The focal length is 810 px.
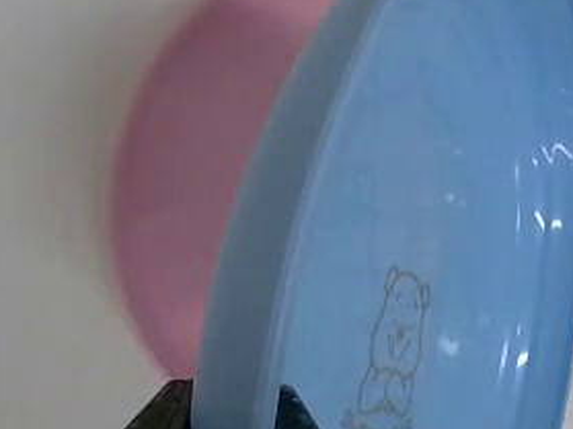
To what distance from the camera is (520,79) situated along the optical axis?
0.215 meters

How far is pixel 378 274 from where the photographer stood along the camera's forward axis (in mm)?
181

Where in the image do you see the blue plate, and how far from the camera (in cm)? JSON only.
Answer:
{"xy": [438, 261], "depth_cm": 20.3}

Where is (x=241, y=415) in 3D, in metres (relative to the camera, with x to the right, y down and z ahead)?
(-0.006, 0.026, 0.102)

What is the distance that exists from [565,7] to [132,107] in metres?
0.148

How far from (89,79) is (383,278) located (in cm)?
16.2

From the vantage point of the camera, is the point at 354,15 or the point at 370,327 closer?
the point at 354,15

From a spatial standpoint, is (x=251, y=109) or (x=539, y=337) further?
(x=251, y=109)

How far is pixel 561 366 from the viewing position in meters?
0.247

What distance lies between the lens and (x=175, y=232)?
0.989ft

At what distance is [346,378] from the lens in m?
0.173

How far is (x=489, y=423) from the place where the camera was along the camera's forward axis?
0.232 metres

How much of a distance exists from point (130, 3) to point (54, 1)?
2.7 cm

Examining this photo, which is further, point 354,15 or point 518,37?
point 518,37

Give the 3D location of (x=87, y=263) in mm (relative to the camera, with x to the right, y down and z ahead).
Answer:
(-77, 19, 307)

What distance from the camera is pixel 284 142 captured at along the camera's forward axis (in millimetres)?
113

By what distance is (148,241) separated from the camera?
0.298 m
